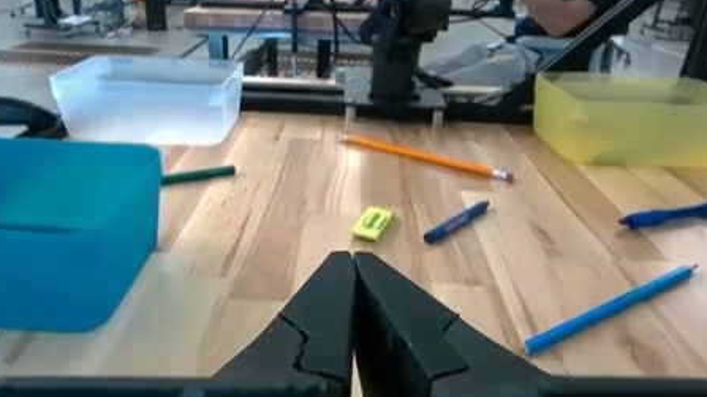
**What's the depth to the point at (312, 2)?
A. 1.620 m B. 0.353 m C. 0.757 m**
A

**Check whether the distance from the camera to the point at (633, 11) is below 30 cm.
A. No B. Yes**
A

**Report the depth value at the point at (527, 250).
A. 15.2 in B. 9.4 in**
A

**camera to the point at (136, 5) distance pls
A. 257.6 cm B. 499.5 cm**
B

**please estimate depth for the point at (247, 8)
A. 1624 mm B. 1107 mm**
A

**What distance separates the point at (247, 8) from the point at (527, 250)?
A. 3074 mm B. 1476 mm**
B

